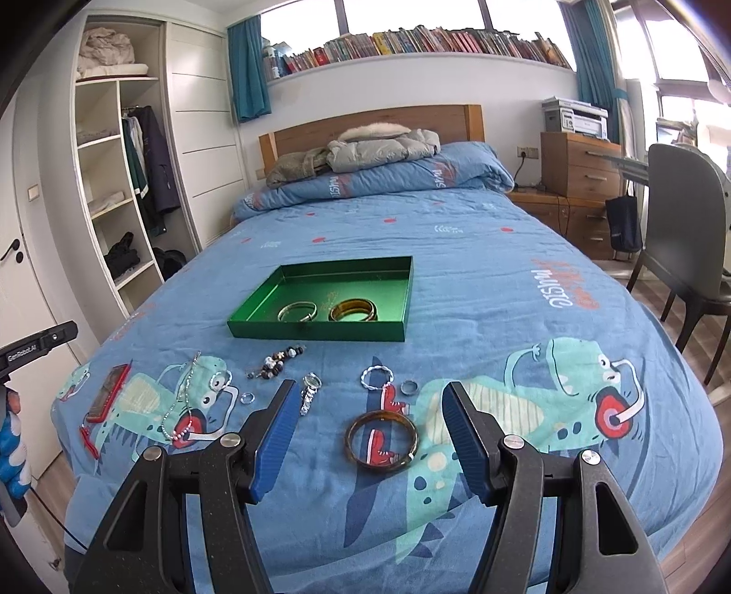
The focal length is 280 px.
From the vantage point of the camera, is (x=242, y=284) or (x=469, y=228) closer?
(x=242, y=284)

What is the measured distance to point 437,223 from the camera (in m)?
0.834

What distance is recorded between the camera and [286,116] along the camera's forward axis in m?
1.606

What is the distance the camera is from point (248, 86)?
141.3cm

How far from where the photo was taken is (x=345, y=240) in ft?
2.570

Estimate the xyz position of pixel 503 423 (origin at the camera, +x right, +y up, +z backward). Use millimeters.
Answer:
(138, -118, -257)

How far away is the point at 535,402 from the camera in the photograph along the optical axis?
10.55 inches

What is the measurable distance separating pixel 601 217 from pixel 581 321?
1652 mm

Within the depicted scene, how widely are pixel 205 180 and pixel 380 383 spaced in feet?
5.959

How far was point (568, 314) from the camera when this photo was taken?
1.218ft

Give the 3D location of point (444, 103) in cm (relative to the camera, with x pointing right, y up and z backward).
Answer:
(48.0, 138.4, -145.6)

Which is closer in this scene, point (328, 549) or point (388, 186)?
point (328, 549)

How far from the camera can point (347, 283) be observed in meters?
0.556

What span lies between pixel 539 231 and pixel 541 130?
1.436 meters

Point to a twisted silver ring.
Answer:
[377, 378]

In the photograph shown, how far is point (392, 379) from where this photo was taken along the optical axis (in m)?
0.331

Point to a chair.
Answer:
[676,220]

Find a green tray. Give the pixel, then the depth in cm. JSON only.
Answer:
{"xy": [320, 331], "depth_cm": 40.4}

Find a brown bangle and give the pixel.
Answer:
(382, 441)

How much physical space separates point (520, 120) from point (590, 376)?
197.9 centimetres

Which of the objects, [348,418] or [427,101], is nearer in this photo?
[348,418]
